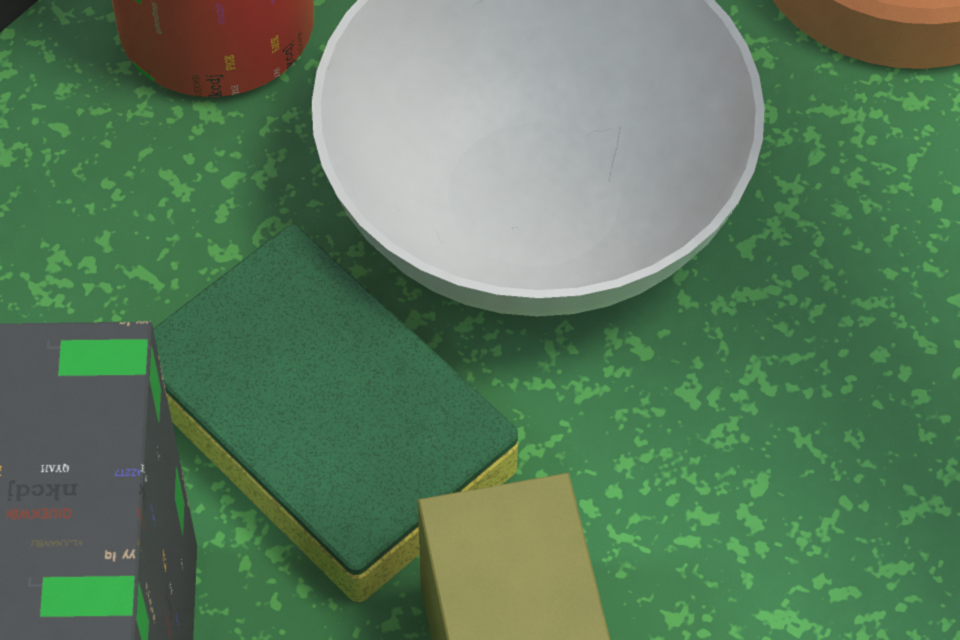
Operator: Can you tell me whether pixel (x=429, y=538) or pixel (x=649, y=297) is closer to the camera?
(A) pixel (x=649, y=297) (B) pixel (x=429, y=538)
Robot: (B) pixel (x=429, y=538)
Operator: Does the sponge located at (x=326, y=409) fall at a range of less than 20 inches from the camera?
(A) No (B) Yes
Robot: (A) No
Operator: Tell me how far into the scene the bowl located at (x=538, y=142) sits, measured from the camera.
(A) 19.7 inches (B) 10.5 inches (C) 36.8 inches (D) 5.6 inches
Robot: (C) 36.8 inches
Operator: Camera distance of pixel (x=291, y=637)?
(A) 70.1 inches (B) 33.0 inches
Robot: (B) 33.0 inches
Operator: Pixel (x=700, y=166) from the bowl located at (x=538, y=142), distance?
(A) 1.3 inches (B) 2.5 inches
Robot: (B) 2.5 inches
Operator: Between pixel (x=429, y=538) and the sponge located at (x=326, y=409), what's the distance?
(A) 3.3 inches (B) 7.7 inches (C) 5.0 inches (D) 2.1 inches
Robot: (A) 3.3 inches
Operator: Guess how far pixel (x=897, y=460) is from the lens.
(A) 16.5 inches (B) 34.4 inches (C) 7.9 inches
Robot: (B) 34.4 inches
